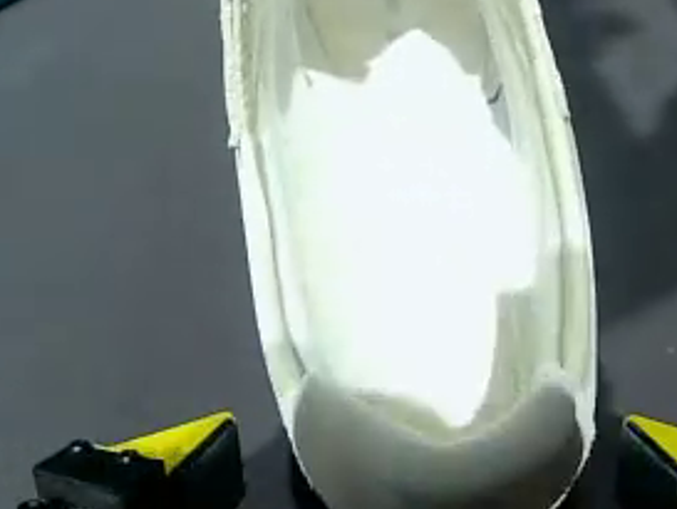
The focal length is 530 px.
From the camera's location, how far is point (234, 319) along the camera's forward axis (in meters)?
0.20

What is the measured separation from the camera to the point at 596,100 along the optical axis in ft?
0.65

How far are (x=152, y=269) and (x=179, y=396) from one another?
5.4 centimetres

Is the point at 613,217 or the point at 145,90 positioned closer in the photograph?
the point at 613,217

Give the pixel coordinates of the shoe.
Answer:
(425, 212)

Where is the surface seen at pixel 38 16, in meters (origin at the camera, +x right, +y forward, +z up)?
(-0.218, 0.295, 0.156)

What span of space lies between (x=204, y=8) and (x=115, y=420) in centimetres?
20.7

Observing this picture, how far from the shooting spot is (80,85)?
0.26 m

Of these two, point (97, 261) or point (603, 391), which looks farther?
point (97, 261)

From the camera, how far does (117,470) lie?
74mm

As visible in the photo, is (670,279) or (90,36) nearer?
(670,279)

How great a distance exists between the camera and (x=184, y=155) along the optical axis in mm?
229

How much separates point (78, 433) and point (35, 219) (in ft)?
0.35

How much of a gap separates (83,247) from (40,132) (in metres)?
0.09

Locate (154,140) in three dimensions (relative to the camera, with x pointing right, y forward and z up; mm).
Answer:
(-89, 236, 52)

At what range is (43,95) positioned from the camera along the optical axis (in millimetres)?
266

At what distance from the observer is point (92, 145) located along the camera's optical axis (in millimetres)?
244

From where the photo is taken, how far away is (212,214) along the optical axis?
217mm
